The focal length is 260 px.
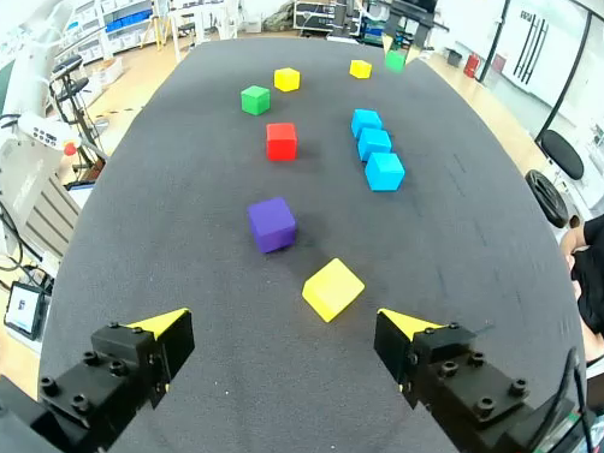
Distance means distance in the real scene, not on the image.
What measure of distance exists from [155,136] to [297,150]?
197mm

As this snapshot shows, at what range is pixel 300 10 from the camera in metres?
2.408

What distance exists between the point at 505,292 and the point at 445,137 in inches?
10.16

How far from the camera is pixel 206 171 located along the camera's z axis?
0.258m

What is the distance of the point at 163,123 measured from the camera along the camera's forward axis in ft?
1.011

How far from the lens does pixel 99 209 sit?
0.716 feet

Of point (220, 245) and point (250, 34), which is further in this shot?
point (250, 34)

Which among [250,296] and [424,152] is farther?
[424,152]

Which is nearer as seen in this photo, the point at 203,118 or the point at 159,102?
the point at 203,118

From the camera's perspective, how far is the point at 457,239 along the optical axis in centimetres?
23.4

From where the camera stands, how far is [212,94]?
357 mm

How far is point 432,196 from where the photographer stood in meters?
0.266

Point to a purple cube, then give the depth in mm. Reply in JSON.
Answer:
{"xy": [271, 225], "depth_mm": 190}

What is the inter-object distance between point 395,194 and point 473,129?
306 millimetres

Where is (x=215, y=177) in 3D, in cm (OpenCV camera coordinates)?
(-9.0, -5.2, 25.4)

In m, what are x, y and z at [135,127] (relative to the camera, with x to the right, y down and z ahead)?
(-0.250, -0.149, 0.302)

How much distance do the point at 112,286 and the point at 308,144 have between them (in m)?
0.261

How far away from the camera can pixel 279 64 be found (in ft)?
1.454
